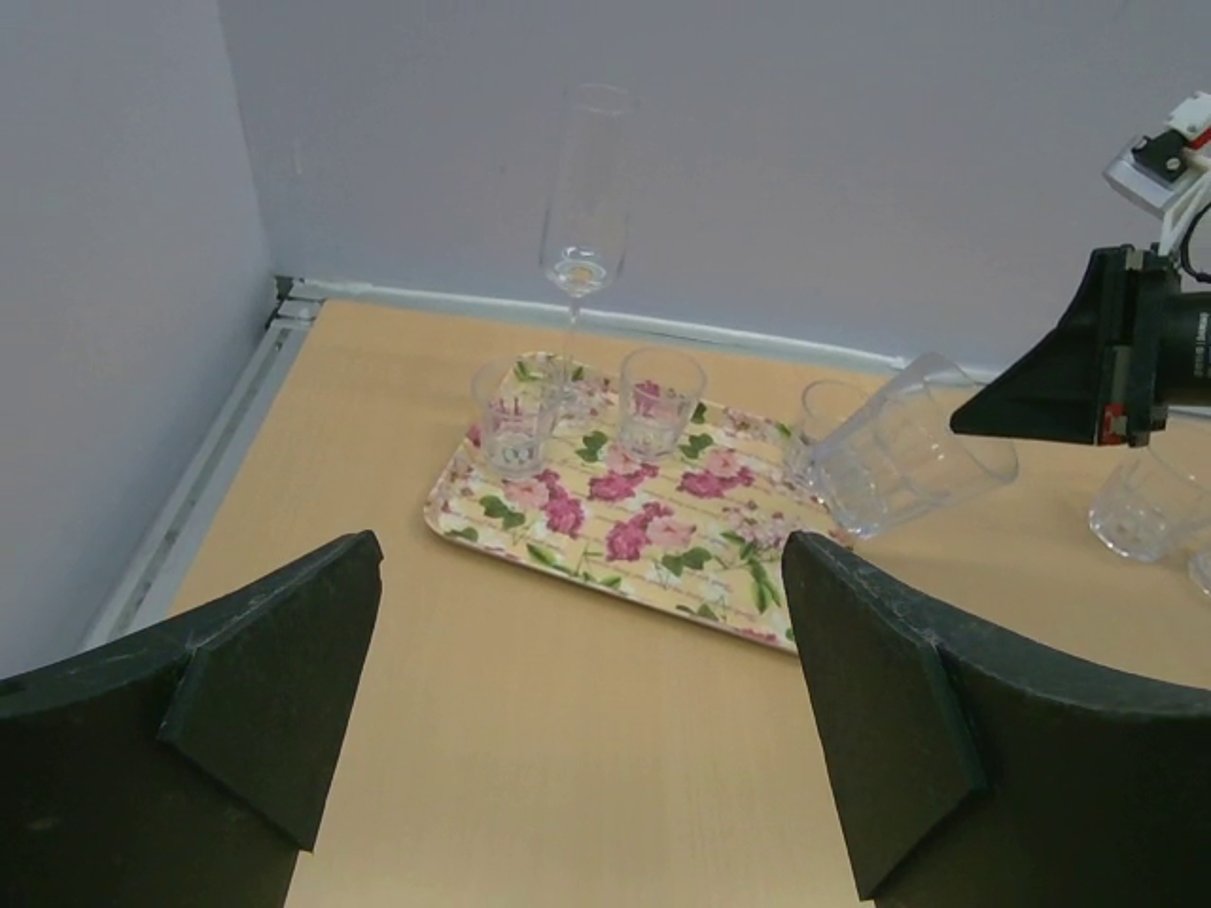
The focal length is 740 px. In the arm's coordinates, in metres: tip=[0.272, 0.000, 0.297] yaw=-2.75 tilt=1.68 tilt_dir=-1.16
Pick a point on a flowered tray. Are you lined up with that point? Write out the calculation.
Flowered tray: pixel (684, 534)
Going straight down, the gripper lands: below the image
Gap right in the image ≈ 0.099 m
Gap up in the image ≈ 0.251 m
Image right, in the arm's axes = (cos(yaw), sin(yaw)) = (cos(-2.75), sin(-2.75)) = (-0.924, -0.382)
Image up, in the arm's axes = (-sin(yaw), cos(yaw)) = (0.382, -0.924)
Move = gap right × image right + gap up × image up = 0.099 × (-0.924, -0.382) + 0.251 × (0.382, -0.924) = (0.004, -0.270) m
New position = tip + move = (0.272, 0.000) + (0.004, -0.270) = (0.276, -0.270) m
Length of the move = √(0.004² + (-0.270)²) = 0.270 m
Lined up (within 0.02 m)? 0.270 ≥ 0.02, so no
